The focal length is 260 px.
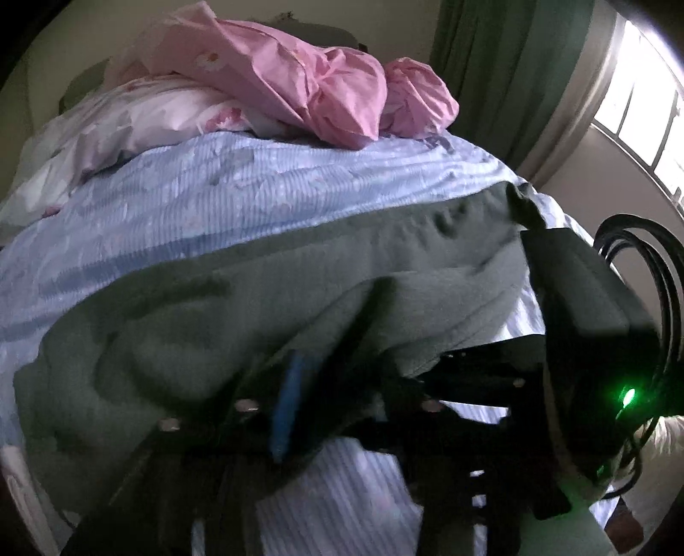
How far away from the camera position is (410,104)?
52.6cm

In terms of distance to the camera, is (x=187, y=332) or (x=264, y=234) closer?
(x=187, y=332)

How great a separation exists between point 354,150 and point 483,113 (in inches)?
58.32

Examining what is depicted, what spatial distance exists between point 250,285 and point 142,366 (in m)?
0.10

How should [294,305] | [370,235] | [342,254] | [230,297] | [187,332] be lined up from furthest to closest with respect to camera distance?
1. [370,235]
2. [342,254]
3. [294,305]
4. [230,297]
5. [187,332]

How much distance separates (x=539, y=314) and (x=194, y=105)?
2.119 feet

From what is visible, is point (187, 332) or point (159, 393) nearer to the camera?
point (159, 393)

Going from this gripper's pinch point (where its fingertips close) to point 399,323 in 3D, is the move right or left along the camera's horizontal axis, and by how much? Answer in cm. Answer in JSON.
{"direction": "right", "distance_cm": 4.3}

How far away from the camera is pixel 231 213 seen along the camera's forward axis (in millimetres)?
263

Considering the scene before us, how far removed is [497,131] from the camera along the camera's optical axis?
1182mm

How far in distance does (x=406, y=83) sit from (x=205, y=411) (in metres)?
0.73

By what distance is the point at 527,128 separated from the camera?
99.4 centimetres

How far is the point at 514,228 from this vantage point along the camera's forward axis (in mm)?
345

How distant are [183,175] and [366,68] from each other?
0.45 meters

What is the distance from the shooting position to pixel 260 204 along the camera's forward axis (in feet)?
0.90

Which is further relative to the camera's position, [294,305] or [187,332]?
[294,305]

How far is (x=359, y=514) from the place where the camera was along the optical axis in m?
0.14

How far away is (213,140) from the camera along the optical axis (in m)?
0.34

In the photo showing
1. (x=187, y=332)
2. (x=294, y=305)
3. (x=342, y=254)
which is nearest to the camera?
(x=187, y=332)

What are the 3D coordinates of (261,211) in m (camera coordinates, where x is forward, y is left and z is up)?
(0.277, 0.087, 0.089)

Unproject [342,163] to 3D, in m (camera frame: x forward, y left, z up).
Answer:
(0.365, -0.006, 0.193)

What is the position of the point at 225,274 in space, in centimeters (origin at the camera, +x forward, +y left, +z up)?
(17.5, 8.1, 1.2)

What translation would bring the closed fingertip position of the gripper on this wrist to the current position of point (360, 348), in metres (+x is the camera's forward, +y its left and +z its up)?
(0.040, -0.014, -0.002)

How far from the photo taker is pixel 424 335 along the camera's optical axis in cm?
18.3

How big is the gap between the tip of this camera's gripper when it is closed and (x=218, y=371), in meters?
0.08

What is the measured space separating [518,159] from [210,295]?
1.70 metres

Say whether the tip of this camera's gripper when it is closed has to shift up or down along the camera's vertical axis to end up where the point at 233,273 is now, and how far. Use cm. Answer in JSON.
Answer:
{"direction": "up", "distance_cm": 4.8}
